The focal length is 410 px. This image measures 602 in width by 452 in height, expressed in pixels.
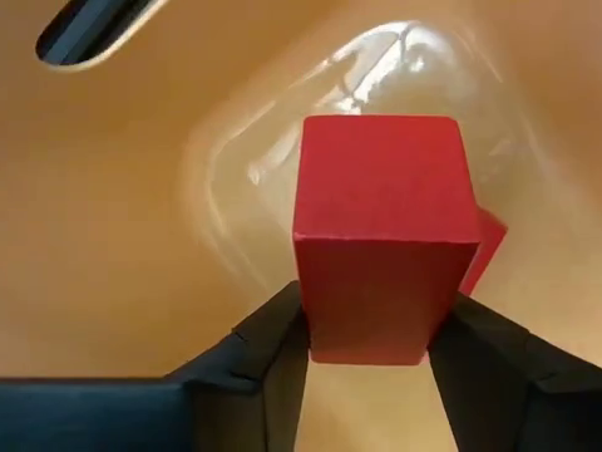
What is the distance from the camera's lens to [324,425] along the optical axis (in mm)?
210

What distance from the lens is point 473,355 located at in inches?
2.86

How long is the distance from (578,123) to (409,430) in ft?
0.560

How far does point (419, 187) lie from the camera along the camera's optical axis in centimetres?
6.9

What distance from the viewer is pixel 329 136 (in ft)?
0.252

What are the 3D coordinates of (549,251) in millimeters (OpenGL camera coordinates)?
(113, -12, -175)

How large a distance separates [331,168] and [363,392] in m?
0.173

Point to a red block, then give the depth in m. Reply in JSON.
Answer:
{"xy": [379, 239], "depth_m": 0.064}

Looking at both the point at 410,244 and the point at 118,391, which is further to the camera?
the point at 410,244

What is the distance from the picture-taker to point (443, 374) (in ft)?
0.287

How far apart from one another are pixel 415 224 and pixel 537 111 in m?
0.137

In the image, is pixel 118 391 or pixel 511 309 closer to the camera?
pixel 118 391

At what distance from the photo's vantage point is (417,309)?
0.263 ft

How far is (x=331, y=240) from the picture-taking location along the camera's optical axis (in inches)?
2.56

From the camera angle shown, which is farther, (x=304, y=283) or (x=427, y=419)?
(x=427, y=419)

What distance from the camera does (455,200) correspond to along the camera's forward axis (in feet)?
0.219

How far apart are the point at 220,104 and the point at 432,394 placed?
17.5cm

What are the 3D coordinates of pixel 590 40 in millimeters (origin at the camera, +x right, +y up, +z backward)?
(114, 73, -151)
